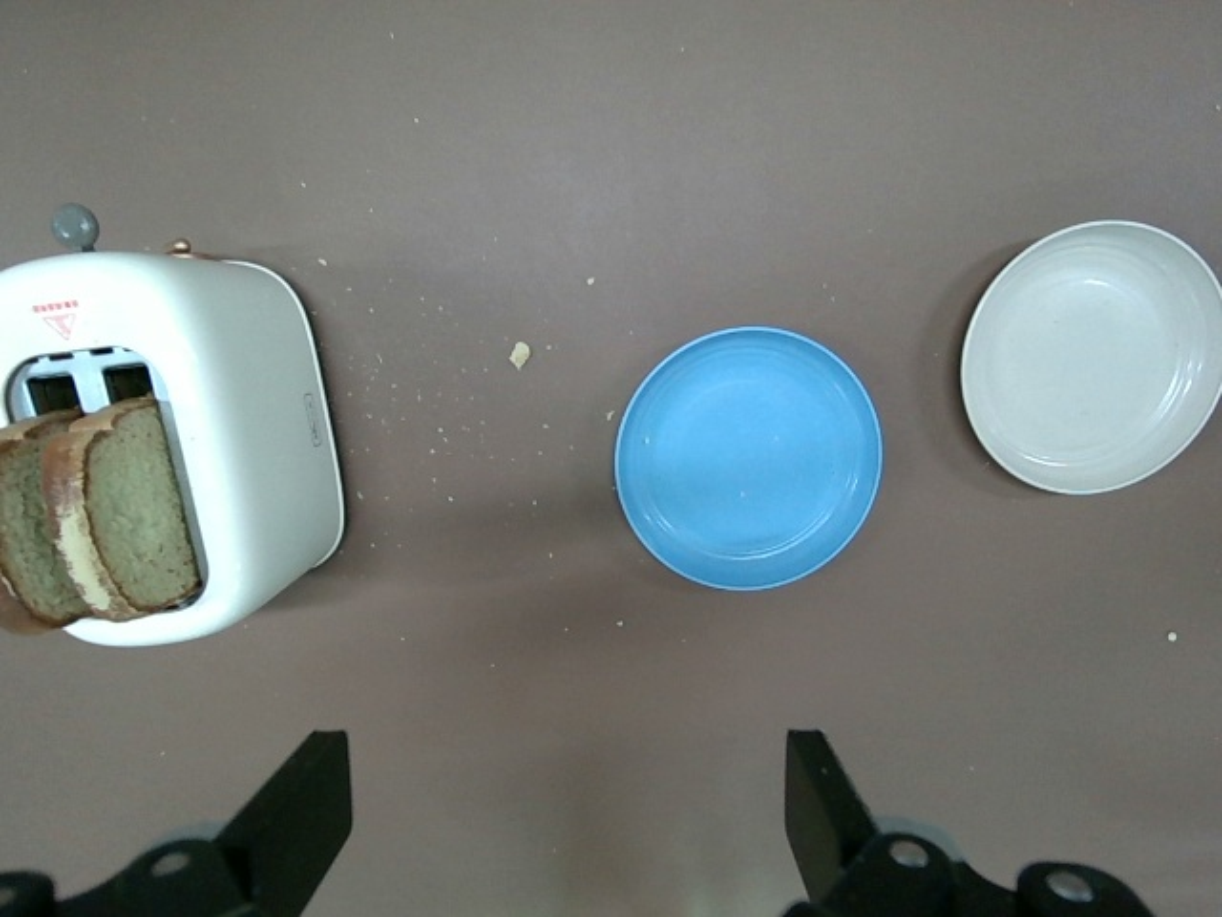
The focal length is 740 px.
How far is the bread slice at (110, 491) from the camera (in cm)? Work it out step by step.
Physical span ≈ 10.3 cm
Opposite edges: (92, 416), (141, 614)
Apparent span = √((141 − 92)² + (614 − 416)²) = 204 px
Distance from the camera = focal length × physical span / apparent span = 740 × 10.3 / 204 = 37.4 cm
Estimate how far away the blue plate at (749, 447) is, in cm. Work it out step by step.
Physical span ≈ 19.9 cm
Opposite edges: (615, 458), (881, 458)
Apparent span = 881 − 615 = 266 px
Distance from the camera = focal length × physical span / apparent span = 740 × 19.9 / 266 = 55.4 cm
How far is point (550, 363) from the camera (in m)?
0.555
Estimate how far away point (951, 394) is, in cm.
56.2
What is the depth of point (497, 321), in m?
0.549
